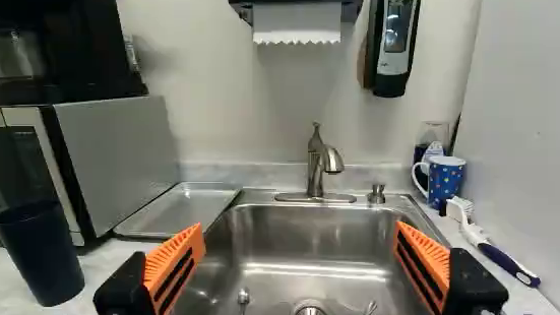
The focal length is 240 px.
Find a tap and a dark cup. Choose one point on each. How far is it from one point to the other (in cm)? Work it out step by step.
Tap: at (324, 159), depth ~ 56.9 cm
Dark cup: at (34, 230), depth ~ 36.0 cm
Offset in the image plane ~ 48.0 cm
Depth offset = 56.9 - 36.0 = 20.9 cm
Distance = sqrt(offset in the image plane**2 + depth offset**2) = sqrt(48.0**2 + 20.9**2) = 52.4 cm
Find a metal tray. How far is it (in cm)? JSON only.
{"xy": [191, 202], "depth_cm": 77.8}
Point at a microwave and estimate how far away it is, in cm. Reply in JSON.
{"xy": [99, 156], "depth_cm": 54.1}
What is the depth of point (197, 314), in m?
0.560
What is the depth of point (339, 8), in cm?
53.8
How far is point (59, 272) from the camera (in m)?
0.399
